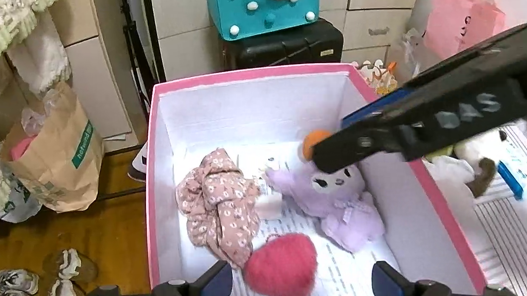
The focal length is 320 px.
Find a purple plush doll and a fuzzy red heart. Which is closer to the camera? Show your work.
Purple plush doll: pixel (338, 203), depth ≈ 28.6 cm
Fuzzy red heart: pixel (283, 271), depth ≈ 24.5 cm
Compare the depths: 24.5 < 28.6
Closer to the camera: fuzzy red heart
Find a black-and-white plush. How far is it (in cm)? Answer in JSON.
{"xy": [480, 160], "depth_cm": 32.7}
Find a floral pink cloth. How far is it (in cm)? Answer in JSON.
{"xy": [219, 207], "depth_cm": 25.2}
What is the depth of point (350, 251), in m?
0.287
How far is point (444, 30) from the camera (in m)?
0.919
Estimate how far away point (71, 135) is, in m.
0.743
